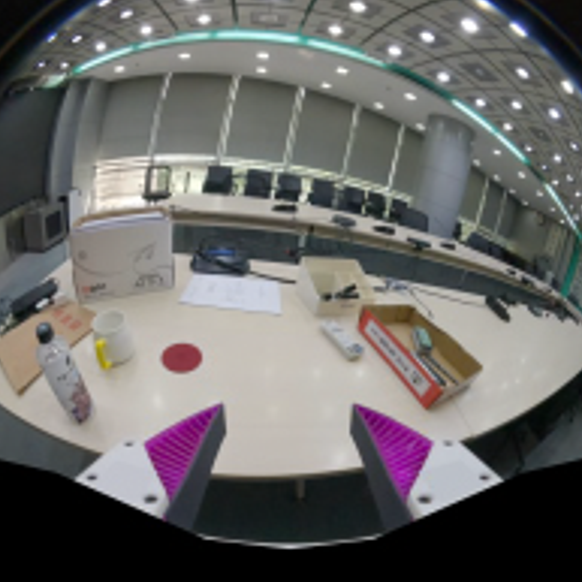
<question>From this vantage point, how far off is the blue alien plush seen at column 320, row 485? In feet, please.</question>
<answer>I don't see the blue alien plush anywhere in the frame.</answer>
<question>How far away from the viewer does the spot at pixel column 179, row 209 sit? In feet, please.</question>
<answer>6.3 feet</answer>
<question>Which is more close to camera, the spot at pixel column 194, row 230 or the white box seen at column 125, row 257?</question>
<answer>The white box seen at column 125, row 257</answer>
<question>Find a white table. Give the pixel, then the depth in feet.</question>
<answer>column 269, row 381, 1.7 feet</answer>
